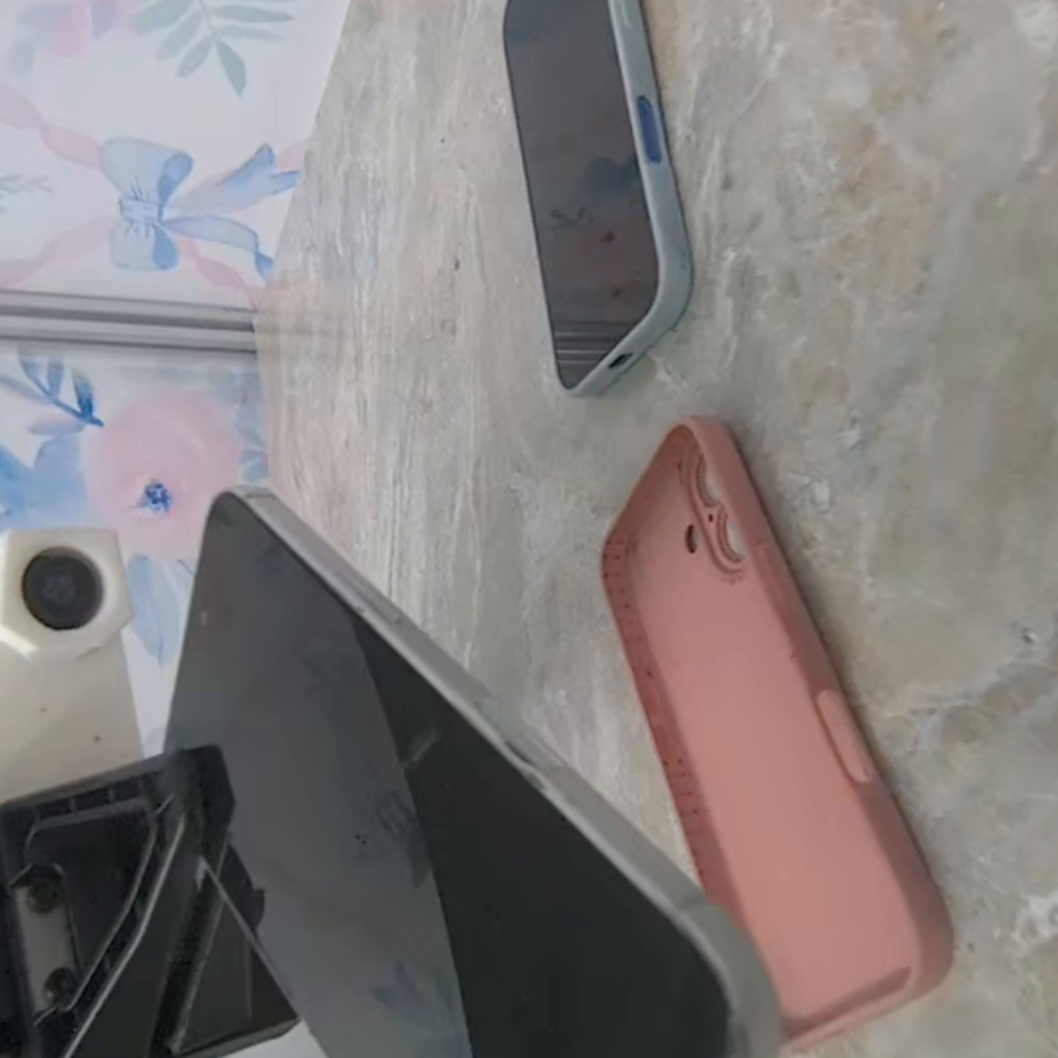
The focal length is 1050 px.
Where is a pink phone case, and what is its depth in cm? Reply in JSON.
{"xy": [810, 868], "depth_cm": 26.3}
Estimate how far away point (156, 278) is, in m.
0.86
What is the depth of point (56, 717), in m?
0.29
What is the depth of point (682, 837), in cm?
31.8
